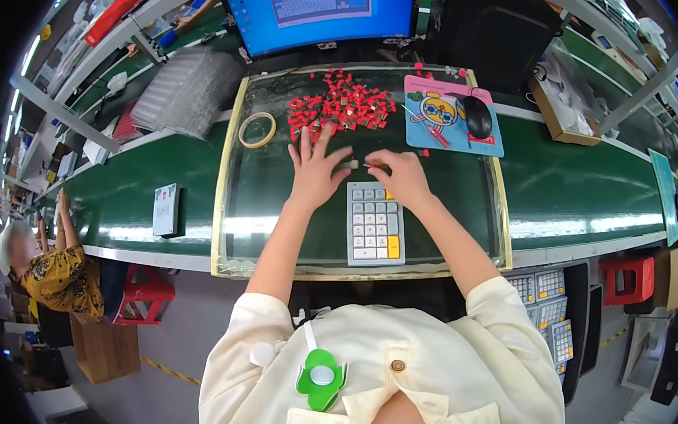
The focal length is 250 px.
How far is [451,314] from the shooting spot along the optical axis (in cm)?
46.3

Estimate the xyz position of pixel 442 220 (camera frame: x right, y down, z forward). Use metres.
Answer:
(0.160, 0.013, 0.354)

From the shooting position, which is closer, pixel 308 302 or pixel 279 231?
pixel 279 231

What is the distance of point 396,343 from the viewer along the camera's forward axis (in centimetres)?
24.1

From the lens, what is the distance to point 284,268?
0.362m

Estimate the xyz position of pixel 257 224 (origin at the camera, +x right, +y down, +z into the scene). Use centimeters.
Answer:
(-19.5, 2.7, 56.4)

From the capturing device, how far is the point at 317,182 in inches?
15.55

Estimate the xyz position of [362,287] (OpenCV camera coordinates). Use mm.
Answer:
(64, 207, 646)

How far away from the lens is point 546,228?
0.476 meters

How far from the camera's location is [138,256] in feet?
1.857

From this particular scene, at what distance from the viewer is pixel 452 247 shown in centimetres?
34.8

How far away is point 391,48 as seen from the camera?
2.075 feet

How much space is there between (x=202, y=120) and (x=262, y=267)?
0.515 metres

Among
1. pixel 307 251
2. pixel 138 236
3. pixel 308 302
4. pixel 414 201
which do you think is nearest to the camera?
pixel 414 201

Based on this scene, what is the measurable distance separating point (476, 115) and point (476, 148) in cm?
7.2

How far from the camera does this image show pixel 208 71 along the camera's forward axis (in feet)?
1.751

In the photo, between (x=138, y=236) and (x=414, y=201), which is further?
(x=138, y=236)

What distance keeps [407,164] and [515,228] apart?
370 millimetres

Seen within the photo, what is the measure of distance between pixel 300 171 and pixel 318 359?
0.297 m

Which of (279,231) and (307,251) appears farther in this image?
(307,251)

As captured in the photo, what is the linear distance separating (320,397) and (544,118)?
2.881 feet

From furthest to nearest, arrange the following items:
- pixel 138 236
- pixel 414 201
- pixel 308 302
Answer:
pixel 138 236 → pixel 308 302 → pixel 414 201

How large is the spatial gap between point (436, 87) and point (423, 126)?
12.6 cm
